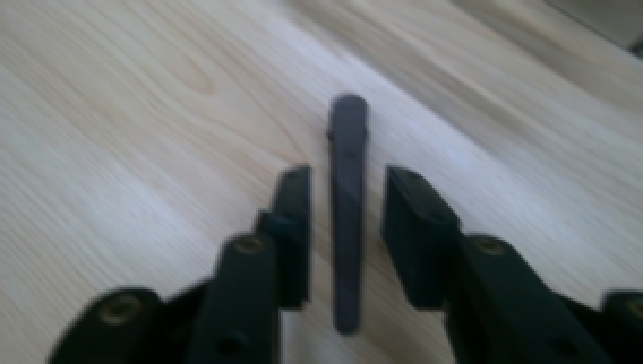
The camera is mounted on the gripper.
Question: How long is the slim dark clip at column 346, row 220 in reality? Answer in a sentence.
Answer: A ruler laid along the slim dark clip at column 346, row 220 would read about 0.075 meters.

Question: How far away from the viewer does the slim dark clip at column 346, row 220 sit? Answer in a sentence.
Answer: The slim dark clip at column 346, row 220 has a depth from the camera of 0.110 meters.

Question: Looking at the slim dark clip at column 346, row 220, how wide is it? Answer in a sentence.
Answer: The span of the slim dark clip at column 346, row 220 from edge to edge is 0.010 meters.

